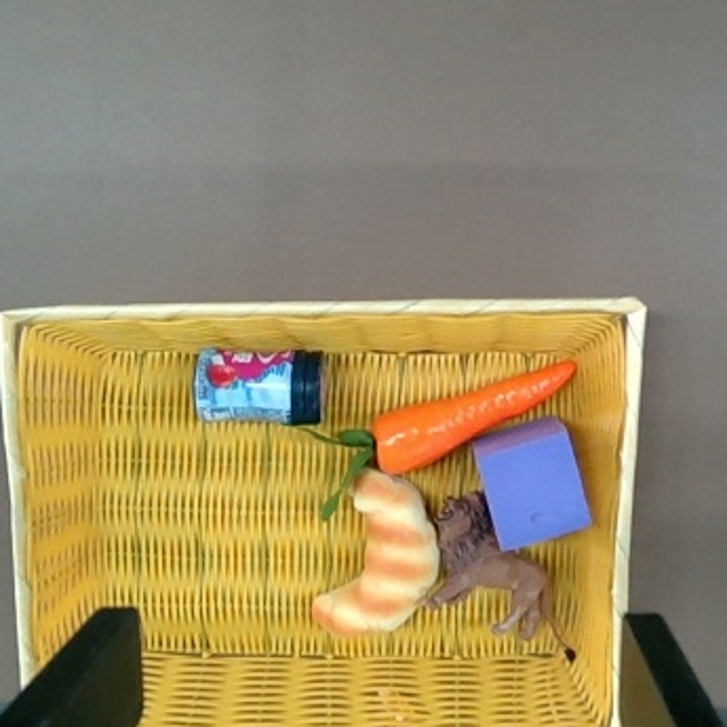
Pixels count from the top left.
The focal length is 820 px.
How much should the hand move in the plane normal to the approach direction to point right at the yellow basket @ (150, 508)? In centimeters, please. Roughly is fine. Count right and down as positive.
(-19, 11)
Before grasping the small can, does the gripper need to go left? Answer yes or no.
yes
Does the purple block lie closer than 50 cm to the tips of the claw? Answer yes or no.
yes
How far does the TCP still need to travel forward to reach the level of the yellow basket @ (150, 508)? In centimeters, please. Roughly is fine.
39
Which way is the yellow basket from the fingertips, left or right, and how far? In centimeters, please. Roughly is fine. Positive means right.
-19
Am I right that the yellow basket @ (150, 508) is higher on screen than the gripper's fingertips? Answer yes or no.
yes
